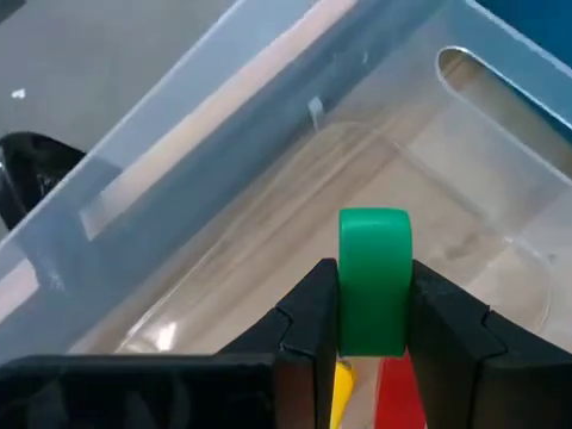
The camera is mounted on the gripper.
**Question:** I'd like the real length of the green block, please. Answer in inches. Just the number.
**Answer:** 1.4

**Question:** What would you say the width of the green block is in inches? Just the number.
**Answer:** 0.6

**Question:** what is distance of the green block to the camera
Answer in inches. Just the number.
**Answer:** 3.5

